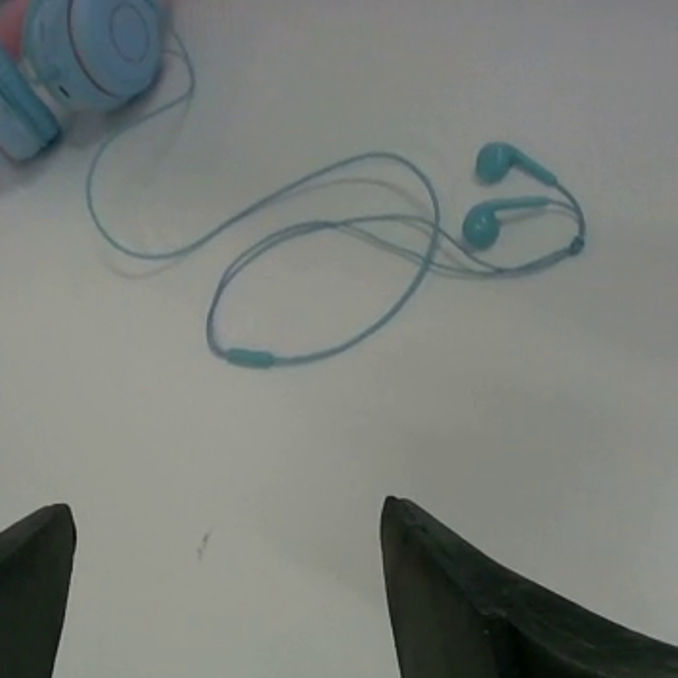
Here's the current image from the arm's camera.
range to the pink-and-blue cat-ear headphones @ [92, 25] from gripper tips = 39 cm
